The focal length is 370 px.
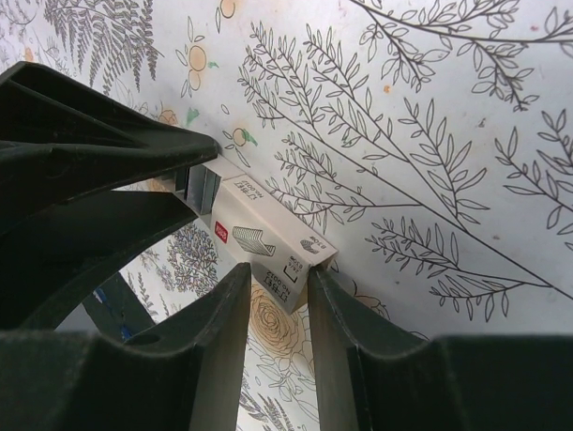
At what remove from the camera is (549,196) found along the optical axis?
92mm

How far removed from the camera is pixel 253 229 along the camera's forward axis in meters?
0.149

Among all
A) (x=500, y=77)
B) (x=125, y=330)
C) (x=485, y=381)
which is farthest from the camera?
(x=125, y=330)

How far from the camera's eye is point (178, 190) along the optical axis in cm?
18.4

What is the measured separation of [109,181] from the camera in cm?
12.5

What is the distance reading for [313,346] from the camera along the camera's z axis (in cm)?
12.6

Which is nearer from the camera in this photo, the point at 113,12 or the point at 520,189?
the point at 520,189

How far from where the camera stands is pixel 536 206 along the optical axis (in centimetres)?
9.5

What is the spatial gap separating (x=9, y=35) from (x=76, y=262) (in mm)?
328

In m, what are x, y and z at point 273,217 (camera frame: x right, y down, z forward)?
(-0.005, 0.001, 0.148)

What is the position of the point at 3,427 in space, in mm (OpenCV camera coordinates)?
(-23, 17, 29)

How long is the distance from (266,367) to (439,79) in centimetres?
15.8

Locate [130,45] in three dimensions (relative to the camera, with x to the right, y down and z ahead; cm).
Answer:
(-8.7, -9.5, 20.5)

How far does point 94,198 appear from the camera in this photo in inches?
6.67

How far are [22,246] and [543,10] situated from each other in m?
0.177

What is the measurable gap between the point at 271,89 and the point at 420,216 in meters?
0.075

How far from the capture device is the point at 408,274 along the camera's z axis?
0.407 feet

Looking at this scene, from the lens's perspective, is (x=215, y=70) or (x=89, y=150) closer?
(x=89, y=150)

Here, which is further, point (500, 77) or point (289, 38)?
point (289, 38)

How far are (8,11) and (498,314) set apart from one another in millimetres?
431

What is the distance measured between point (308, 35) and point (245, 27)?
3.2cm

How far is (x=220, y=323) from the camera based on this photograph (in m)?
0.084

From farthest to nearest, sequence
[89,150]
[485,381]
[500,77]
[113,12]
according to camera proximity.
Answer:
[113,12] → [89,150] → [500,77] → [485,381]
